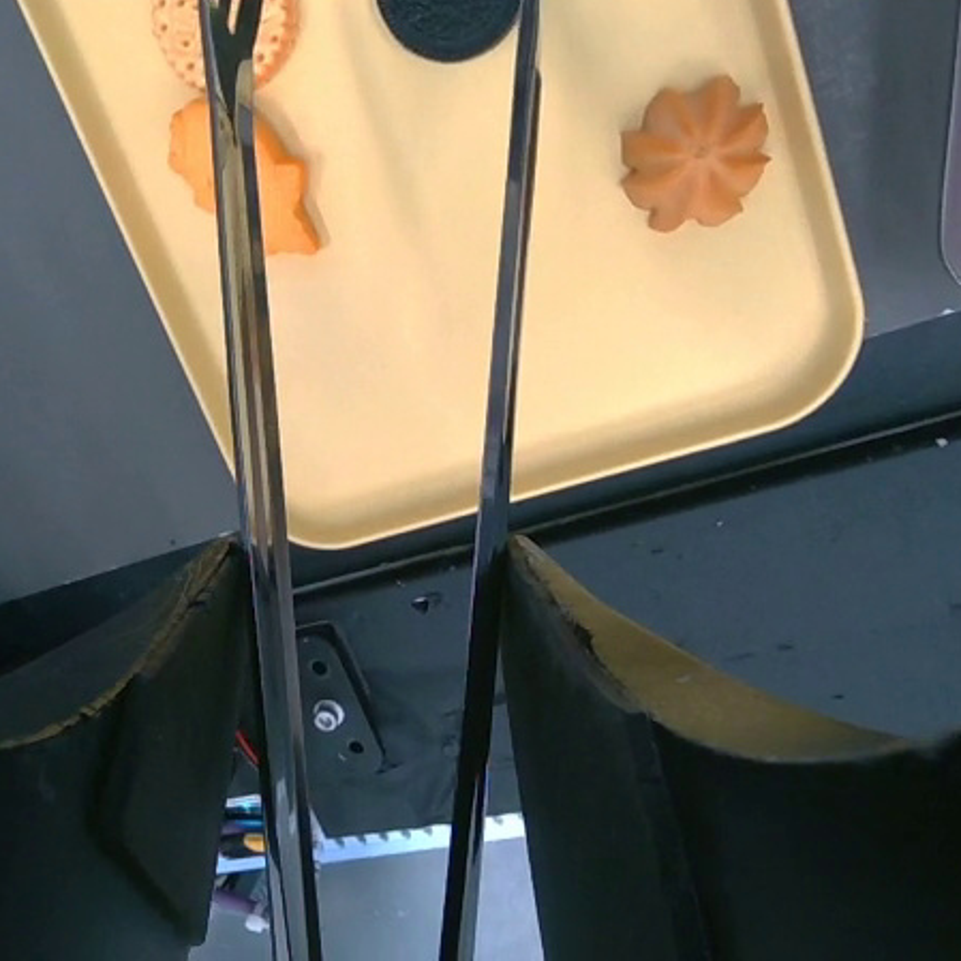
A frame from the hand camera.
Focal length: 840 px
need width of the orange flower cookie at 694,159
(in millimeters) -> Around 41 mm
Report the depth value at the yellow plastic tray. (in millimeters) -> Around 275 mm
